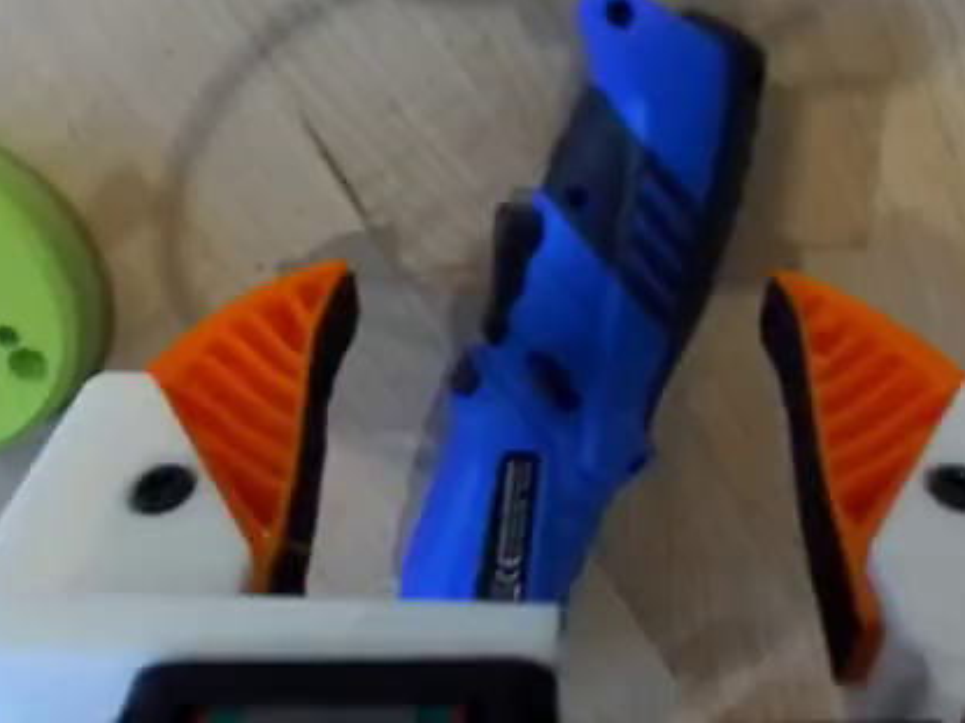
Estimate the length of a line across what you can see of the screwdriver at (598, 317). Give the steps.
Physical span ≈ 4.8 cm
Opposite edges: (493, 282), (685, 346)
Span in pixels = √((685 - 493)² + (346 - 282)²) = 202 px
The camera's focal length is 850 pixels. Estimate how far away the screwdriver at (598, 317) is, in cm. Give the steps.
Depth = focal length · physical span / span in pixels = 850 · 4.8 / 202 = 20.2 cm
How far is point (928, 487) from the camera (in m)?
0.15
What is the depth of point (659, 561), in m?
0.26
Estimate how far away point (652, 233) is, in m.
0.19
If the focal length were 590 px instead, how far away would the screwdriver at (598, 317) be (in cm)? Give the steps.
Depth = focal length · physical span / span in pixels = 590 · 4.8 / 202 = 14.0 cm
